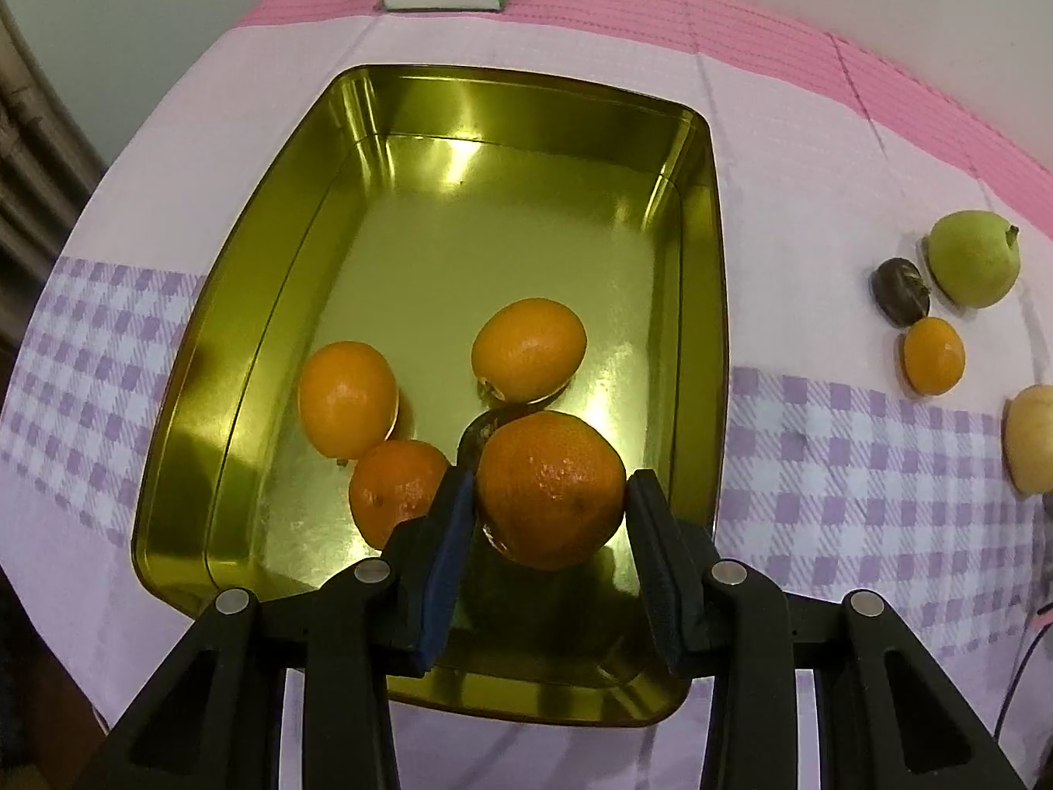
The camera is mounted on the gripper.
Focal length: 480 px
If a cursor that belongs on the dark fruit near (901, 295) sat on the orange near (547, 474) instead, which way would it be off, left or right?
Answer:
left
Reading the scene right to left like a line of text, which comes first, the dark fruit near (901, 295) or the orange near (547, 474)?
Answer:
the dark fruit
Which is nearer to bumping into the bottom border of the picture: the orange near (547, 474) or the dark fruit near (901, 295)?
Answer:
the orange
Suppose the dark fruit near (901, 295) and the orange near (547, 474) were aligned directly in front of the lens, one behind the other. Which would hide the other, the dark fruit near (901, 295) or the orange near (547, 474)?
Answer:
the orange
